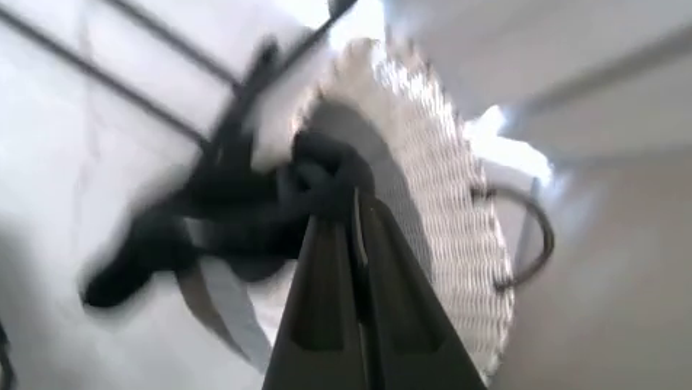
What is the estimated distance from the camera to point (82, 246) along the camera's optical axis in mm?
746

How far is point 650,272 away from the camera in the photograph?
1.094 metres

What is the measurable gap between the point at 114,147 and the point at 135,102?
0.093 meters

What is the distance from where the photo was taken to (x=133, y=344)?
0.768 metres

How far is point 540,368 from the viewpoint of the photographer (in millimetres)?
1156

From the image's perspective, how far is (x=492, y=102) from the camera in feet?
3.666

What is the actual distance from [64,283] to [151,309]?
148mm

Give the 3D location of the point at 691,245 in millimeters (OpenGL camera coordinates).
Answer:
(747, -111, -1064)

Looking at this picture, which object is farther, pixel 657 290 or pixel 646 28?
pixel 657 290

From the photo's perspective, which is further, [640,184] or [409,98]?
[640,184]

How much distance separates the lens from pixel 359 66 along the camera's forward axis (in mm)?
606

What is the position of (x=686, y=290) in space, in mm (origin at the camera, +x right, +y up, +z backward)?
(717, -202, -1027)

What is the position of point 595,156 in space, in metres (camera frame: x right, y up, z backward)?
(0.624, 0.096, -1.231)

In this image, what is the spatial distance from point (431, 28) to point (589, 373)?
0.836 metres

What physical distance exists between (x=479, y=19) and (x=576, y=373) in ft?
2.657

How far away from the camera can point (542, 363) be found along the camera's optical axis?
1.160 metres

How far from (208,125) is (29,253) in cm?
38.3

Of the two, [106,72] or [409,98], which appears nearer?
[409,98]

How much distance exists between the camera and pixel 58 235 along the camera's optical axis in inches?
28.71

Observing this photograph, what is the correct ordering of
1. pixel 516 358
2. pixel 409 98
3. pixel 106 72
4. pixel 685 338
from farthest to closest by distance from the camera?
pixel 516 358, pixel 685 338, pixel 106 72, pixel 409 98

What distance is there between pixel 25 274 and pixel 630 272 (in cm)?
124.7

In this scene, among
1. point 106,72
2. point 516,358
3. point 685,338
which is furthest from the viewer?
point 516,358

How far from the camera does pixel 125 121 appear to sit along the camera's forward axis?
31.97 inches
